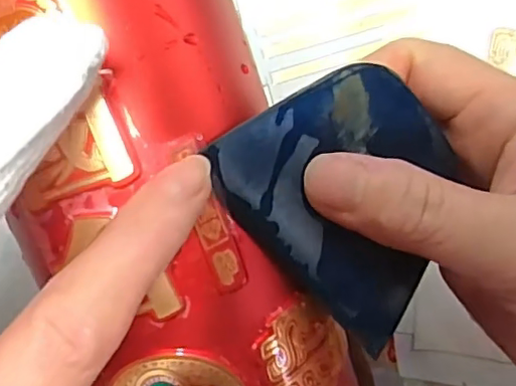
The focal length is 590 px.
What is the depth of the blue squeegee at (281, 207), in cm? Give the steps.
Edges: (207, 145), (391, 339)
True span ≈ 7.3 cm
Span in the image = √((391 - 207)² + (339 - 145)²) = 267 px
Distance = focal length · true span / span in the image = 590 · 7.3 / 267 = 16.1 cm
